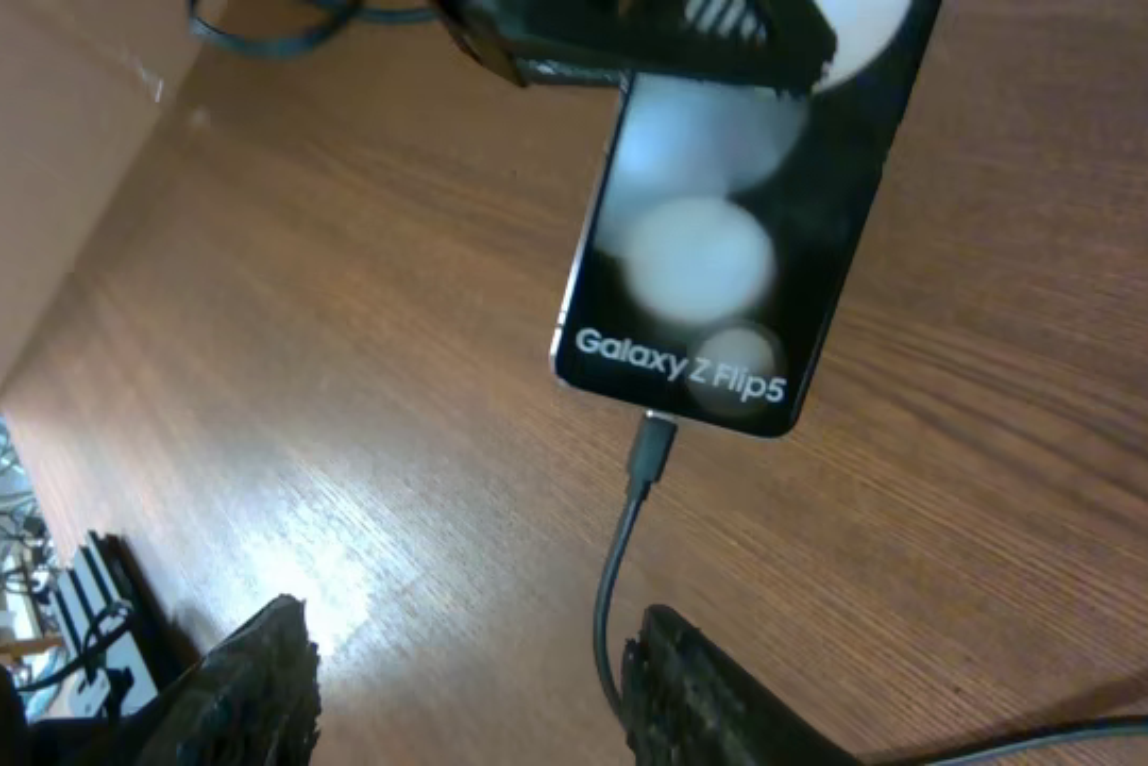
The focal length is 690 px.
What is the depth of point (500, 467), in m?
0.341
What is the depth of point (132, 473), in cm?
53.8
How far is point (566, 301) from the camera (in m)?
0.202
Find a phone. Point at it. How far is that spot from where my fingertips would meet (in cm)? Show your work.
Where the fingertips would meet: at (475, 635), depth ≈ 9.5 cm
Phone: at (745, 167), depth ≈ 18.8 cm
Ahead = object depth - fingertip depth = 18.8 - 9.5 = 9.3 cm
Right of the fingertips ≈ 7.3 cm
Down from the fingertips ≈ -9.3 cm
Distance = sqrt(ahead^2 + right^2 + down^2) = sqrt(9.3^2 + 7.3^2 + (-9.3)^2) = 15.0 cm
